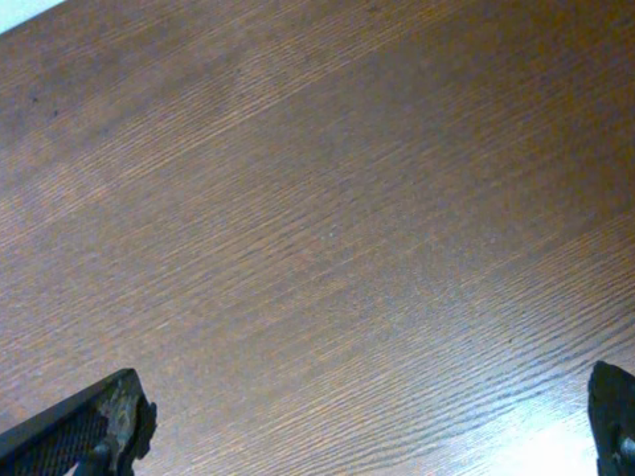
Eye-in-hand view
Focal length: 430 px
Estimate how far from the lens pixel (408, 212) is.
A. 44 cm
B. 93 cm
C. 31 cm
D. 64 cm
C
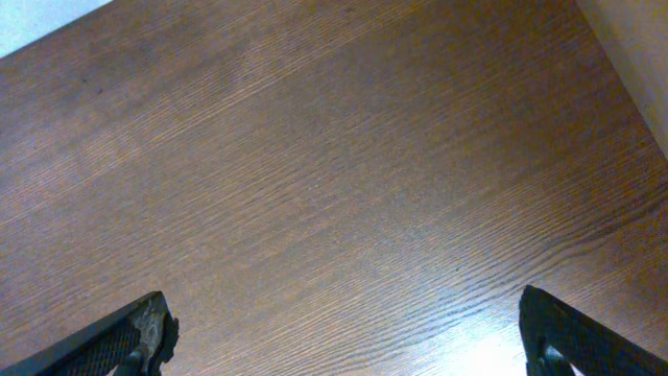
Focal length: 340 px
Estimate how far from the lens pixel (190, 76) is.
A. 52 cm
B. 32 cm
B
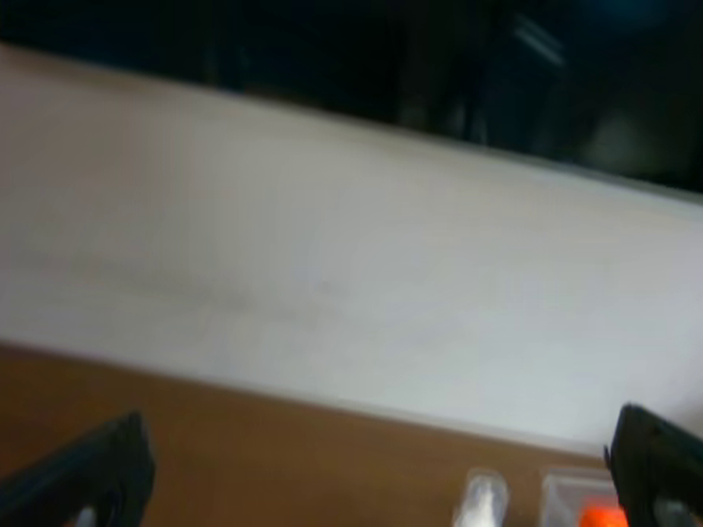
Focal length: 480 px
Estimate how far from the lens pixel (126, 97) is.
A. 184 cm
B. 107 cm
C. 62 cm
C
